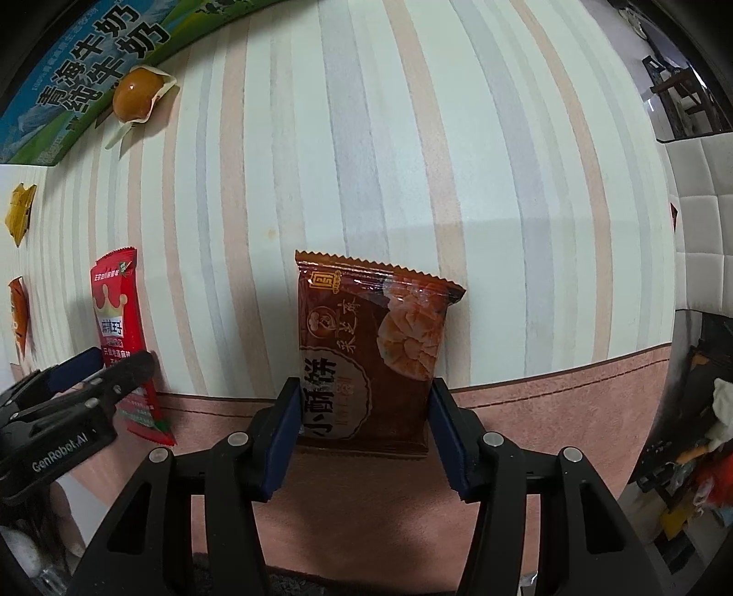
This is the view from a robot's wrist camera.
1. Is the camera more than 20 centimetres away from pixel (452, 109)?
no
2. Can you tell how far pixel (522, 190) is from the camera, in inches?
4.5 inches
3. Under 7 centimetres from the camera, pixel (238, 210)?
no
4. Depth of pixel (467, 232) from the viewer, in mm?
122 millimetres
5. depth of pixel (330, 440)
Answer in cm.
12.4 centimetres
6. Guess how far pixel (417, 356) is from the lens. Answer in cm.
11.2 centimetres
